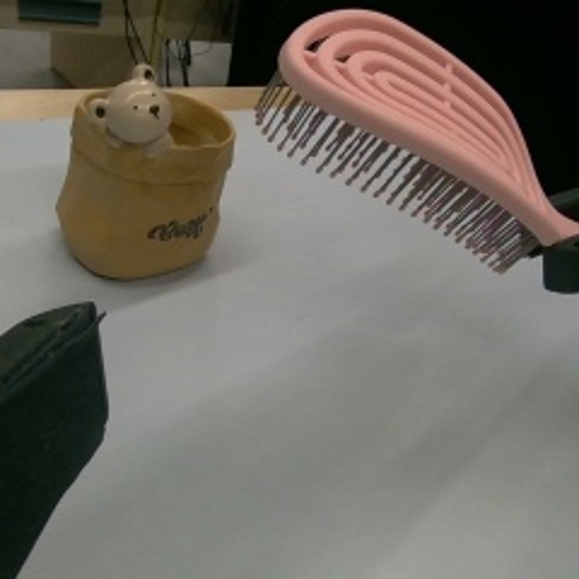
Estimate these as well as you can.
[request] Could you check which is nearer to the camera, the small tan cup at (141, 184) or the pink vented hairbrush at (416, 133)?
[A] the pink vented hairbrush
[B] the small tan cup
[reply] [A] the pink vented hairbrush
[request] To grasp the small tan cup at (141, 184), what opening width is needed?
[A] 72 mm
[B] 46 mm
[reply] [A] 72 mm
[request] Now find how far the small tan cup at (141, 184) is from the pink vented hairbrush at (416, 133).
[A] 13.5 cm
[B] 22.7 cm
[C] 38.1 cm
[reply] [A] 13.5 cm
